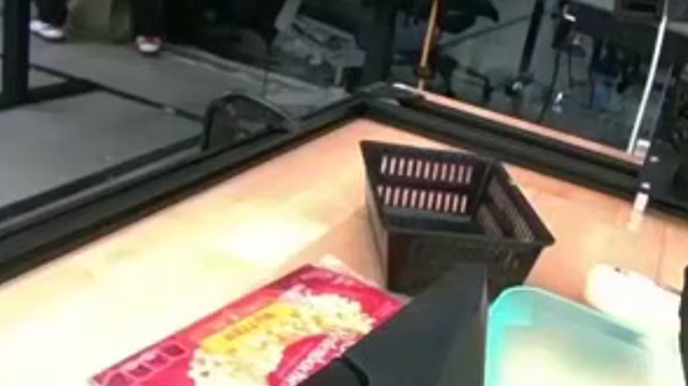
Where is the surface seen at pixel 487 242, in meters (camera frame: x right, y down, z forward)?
(0.093, 0.032, 0.484)

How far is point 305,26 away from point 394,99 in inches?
80.90

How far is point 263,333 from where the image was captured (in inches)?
16.39

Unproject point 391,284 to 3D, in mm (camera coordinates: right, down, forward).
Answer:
(32, 59, 497)

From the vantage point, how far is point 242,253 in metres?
0.517

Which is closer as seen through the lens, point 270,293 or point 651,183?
point 270,293

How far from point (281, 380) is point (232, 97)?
0.377 metres

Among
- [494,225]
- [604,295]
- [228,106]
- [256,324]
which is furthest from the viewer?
[228,106]

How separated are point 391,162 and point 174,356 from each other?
26.8cm

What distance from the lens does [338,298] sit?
0.456 meters

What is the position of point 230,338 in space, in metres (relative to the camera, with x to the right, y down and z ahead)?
(-0.055, 0.074, 0.410)

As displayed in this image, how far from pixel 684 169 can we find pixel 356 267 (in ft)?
1.269

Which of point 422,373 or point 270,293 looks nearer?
point 422,373

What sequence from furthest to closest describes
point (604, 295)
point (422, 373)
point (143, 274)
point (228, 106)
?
point (228, 106) > point (604, 295) > point (143, 274) > point (422, 373)

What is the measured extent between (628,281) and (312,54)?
243.2cm

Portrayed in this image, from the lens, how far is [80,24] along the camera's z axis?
13.616 feet

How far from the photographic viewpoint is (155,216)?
54.4 centimetres

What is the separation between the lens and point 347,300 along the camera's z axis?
0.454 m

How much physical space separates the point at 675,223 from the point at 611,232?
95 millimetres

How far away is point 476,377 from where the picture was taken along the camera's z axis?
0.093 meters

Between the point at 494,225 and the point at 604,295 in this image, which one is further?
the point at 494,225

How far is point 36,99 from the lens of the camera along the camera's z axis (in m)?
3.365

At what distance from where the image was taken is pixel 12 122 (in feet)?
10.173
